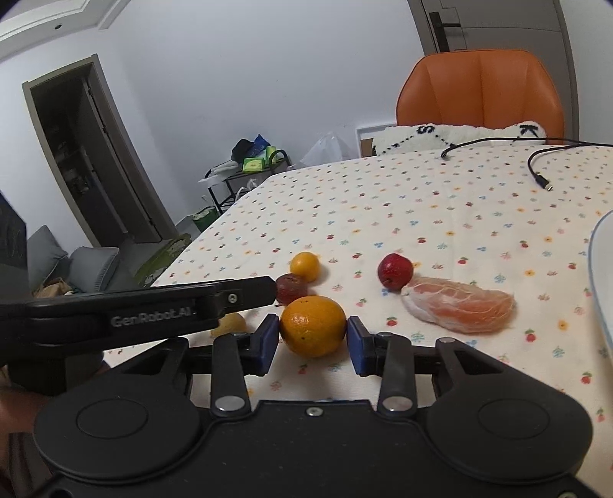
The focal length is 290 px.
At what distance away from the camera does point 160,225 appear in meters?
2.545

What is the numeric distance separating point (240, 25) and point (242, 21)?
0.033 metres

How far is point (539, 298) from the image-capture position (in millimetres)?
140

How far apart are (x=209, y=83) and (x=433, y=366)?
7.178 ft

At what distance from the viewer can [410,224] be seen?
0.831ft

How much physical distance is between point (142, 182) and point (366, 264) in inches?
106.53

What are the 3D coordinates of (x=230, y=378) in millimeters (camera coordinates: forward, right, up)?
(67, -22, -32)

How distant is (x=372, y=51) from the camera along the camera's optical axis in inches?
49.46

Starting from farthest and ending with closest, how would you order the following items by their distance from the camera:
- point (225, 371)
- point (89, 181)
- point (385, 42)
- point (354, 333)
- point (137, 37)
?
point (89, 181), point (137, 37), point (385, 42), point (354, 333), point (225, 371)

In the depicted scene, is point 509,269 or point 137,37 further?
point 137,37

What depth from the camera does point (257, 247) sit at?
30.8cm

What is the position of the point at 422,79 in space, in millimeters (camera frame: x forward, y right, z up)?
(662, 302, 491)

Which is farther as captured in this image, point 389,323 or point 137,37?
point 137,37

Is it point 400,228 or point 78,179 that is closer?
point 400,228

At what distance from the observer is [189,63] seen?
63.64 inches

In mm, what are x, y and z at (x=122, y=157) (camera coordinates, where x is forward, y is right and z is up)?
(2137, -1826, 904)

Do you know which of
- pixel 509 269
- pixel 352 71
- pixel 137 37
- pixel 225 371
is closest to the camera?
pixel 225 371

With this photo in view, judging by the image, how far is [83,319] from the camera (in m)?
0.070

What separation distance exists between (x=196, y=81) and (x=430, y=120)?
181.0 cm

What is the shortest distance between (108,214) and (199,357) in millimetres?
3796

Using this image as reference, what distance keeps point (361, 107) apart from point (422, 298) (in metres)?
1.613

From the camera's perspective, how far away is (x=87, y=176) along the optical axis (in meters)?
2.561

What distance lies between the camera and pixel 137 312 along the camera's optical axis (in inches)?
3.47
